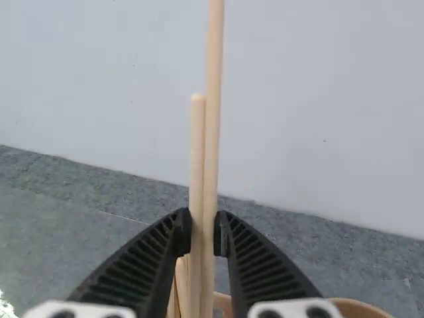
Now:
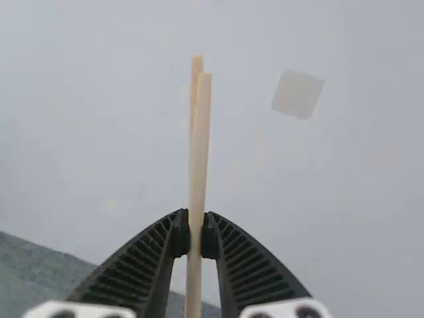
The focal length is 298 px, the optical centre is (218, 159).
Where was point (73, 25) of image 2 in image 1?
out of view
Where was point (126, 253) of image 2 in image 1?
on the gripper
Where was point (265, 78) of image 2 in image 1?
out of view
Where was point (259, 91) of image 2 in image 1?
out of view
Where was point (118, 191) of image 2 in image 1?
[90, 84]
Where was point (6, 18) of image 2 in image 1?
out of view
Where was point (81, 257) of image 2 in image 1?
[72, 158]
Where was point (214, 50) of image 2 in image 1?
out of view
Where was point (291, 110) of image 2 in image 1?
out of view
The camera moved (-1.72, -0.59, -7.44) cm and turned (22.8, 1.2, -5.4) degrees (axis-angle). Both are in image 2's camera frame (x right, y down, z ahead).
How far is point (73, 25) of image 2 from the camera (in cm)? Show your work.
In image 1: out of view, so can't triangulate
Depth ≈ 45.8 cm
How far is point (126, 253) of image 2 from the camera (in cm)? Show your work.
In image 1: it moves with the camera, so can't triangulate
Depth ≈ 9.5 cm
